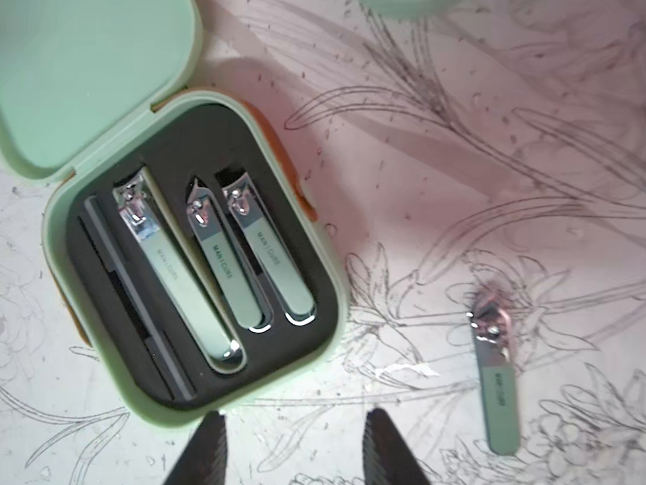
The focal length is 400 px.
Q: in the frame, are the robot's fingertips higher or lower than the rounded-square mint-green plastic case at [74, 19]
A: The robot's fingertips are lower in the frame.
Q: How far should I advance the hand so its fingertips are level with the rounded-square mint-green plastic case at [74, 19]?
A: Roughly 12.8 cm.
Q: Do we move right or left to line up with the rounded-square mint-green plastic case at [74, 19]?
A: Confirmed: left.
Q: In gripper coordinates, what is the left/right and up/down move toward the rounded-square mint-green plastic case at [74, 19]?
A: The gripper should go 9.9 cm to the left and 8.0 cm up.
